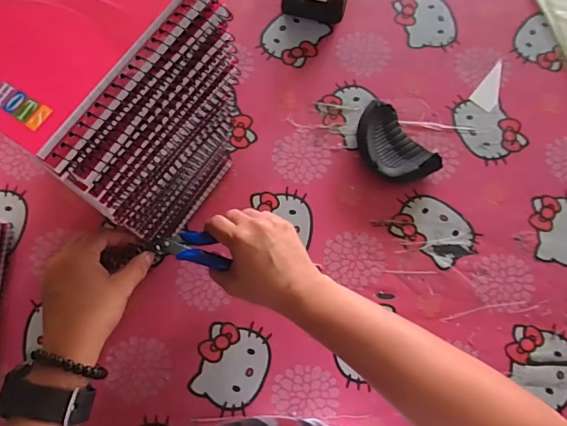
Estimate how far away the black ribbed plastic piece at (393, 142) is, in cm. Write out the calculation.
Opposite edges: (369, 102), (436, 171)
Physical span ≈ 11.0 cm
Span in pixels = √((436 - 369)² + (171 - 102)²) = 96 px
Focal length ≈ 430 px
Depth = focal length × physical span / span in pixels = 430 × 11.0 / 96 = 49.3 cm
